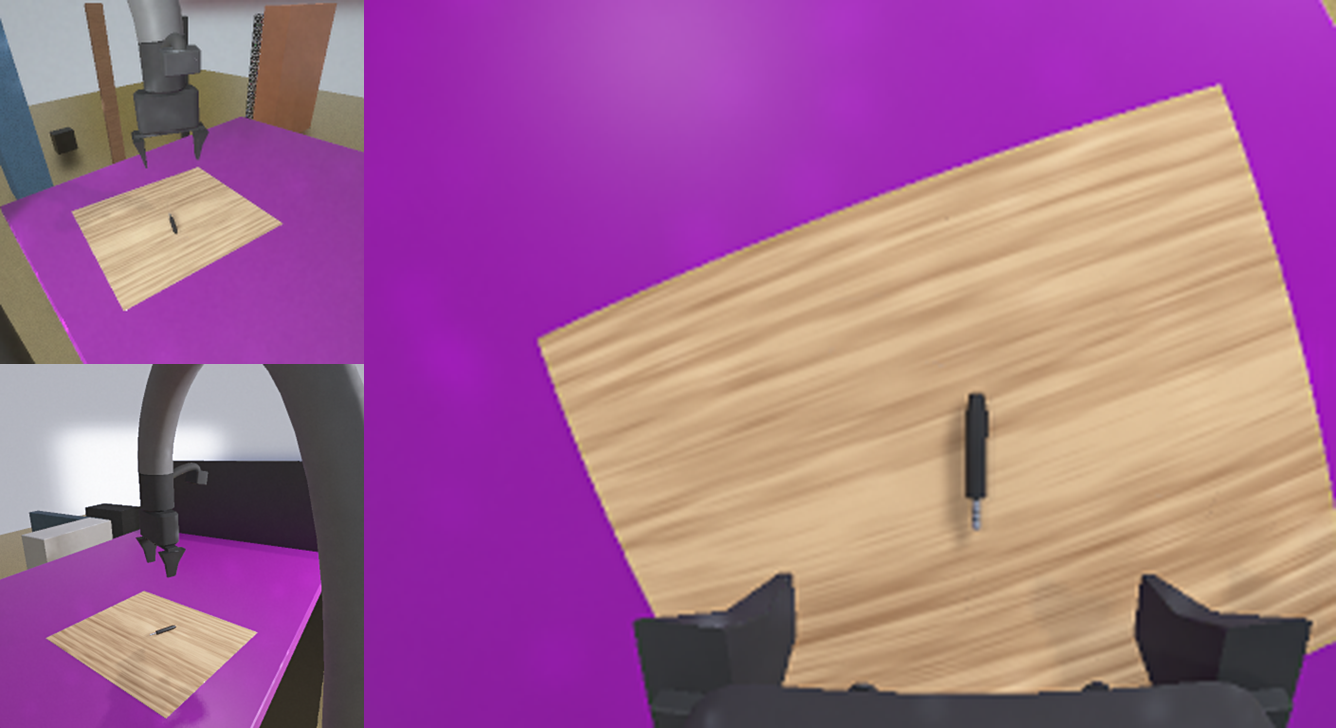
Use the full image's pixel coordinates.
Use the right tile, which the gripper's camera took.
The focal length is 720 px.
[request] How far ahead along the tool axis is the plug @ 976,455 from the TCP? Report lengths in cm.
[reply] 11.9cm.
